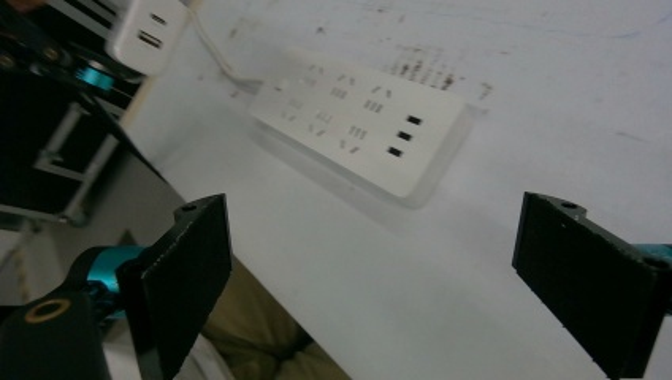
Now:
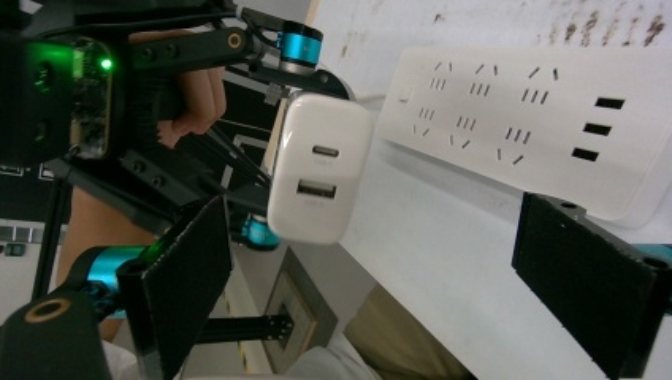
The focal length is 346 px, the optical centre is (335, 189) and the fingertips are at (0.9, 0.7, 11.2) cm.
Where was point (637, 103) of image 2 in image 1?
[429, 124]
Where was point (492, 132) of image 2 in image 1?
[340, 127]
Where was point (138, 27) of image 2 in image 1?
out of view
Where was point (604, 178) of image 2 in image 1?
[403, 170]
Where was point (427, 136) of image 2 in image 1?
[292, 122]
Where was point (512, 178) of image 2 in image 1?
[348, 163]
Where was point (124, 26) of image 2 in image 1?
out of view
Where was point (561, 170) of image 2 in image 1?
[380, 161]
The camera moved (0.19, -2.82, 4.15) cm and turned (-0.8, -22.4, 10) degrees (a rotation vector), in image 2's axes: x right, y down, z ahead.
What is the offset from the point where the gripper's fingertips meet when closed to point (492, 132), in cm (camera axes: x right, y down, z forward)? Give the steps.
In image 1: (340, 127)
Lens distortion: small
Corrected for the turn = (340, 127) rotated by (0.8, 22.4, -10) degrees = (470, 104)
Parallax in y = 104 - 132 = -28 px
Pixels from centre = 104 - 189 = -85 px
Depth = (focal length × move down - pixels from centre × move ahead) / parallax = (346 × (-2.82) - (-85) × 4.15) / (-28) = (-975.72 - (-352.75)) / (-28) = -622.97 / (-28) = 22.2 cm
Right of the camera = (x - centre x) × depth / focal length = (492 - 335) × 22.2 / 346 = 10.1 cm
Down from the camera = (y - centre y) × depth / focal length = (132 - 189) × 22.2 / 346 = -3.7 cm
From the fingertips = (right, down, depth) - fingertips = (10.1, -3.7, 22.2) - (0.9, 0.7, 11.2) = (9.2, -4.4, 11.0) cm
Between the fingers? no
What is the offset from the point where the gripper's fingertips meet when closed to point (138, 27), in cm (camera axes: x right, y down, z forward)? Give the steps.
In image 1: out of view, so can't triangulate
Estimated depth ≈ 13.3 cm
Right of the camera = (x - centre x) × depth / focal length = (138 - 335) × 13.3 / 346 = -7.6 cm
Down from the camera = (y - centre y) × depth / focal length = (27 - 189) × 13.3 / 346 = -6.2 cm
From the fingertips = (right, down, depth) - fingertips = (-7.6, -6.2, 13.3) - (0.9, 0.7, 11.2) = (-8.5, -6.9, 2.1) cm
Between the fingers? no
